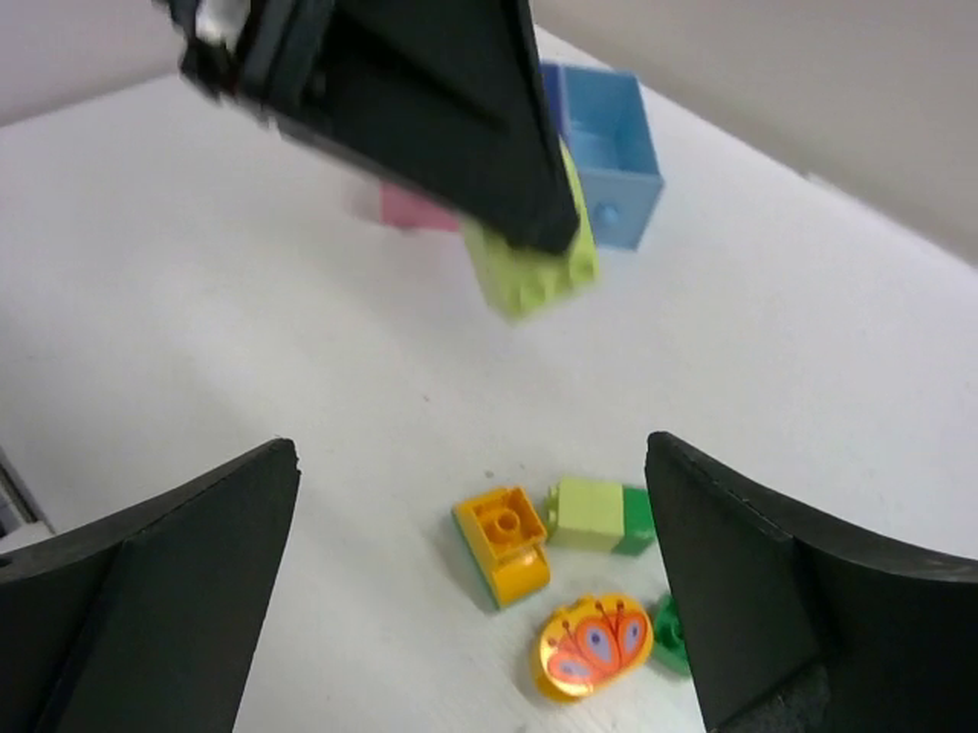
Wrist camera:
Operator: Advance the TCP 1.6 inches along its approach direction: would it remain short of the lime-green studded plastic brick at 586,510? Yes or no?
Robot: yes
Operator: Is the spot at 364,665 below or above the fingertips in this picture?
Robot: In the picture, the spot at 364,665 is below the fingertips.
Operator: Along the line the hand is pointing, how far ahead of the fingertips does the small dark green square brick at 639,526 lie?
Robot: 2.9 inches ahead.
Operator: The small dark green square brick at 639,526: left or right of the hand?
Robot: Should be right.
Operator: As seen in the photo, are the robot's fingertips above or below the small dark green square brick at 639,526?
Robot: In the photo, the robot's fingertips are above the small dark green square brick at 639,526.
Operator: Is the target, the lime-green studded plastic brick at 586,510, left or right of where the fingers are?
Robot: That's right.
